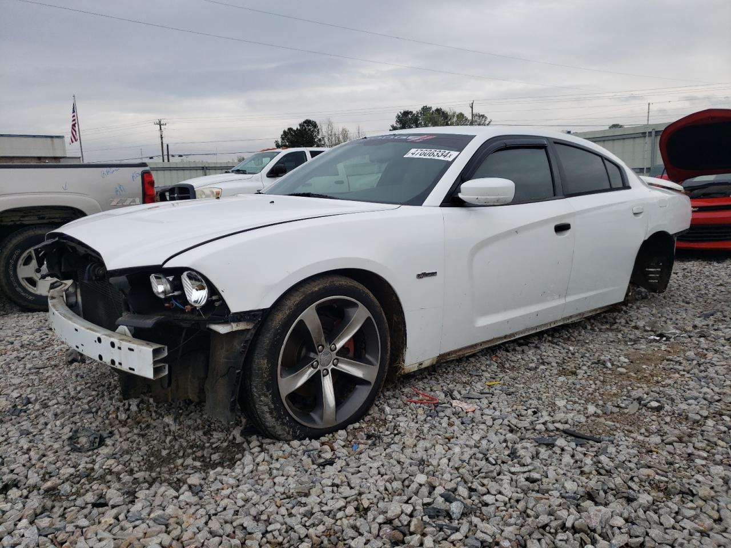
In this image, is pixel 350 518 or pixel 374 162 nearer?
pixel 350 518

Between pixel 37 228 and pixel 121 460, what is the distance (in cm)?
372

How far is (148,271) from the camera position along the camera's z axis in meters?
2.48

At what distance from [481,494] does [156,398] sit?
1.59 metres

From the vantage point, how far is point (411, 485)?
2.49 metres

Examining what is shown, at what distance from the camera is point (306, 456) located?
270 centimetres

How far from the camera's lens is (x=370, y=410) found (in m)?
3.18

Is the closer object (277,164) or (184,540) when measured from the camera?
(184,540)

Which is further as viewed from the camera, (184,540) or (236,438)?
(236,438)

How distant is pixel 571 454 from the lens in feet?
9.04

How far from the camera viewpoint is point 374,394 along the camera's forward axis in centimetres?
304

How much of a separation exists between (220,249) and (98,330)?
0.75 m

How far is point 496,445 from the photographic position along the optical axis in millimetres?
2848

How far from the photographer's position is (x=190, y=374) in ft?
8.77

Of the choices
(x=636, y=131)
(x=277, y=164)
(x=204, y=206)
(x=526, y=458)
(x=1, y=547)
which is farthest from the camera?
(x=636, y=131)

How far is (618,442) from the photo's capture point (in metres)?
2.87

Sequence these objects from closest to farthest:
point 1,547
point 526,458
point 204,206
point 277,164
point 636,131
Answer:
point 1,547, point 526,458, point 204,206, point 277,164, point 636,131

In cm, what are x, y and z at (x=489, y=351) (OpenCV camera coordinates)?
(91, 56, 420)

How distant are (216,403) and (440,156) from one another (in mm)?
1976

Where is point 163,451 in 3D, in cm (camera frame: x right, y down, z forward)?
(-99, 87, 282)

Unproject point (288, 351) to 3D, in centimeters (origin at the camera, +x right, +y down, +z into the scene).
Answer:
(-38, 38, 281)

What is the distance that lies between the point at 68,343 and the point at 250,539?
1414 mm

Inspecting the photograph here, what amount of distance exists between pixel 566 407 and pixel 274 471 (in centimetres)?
172
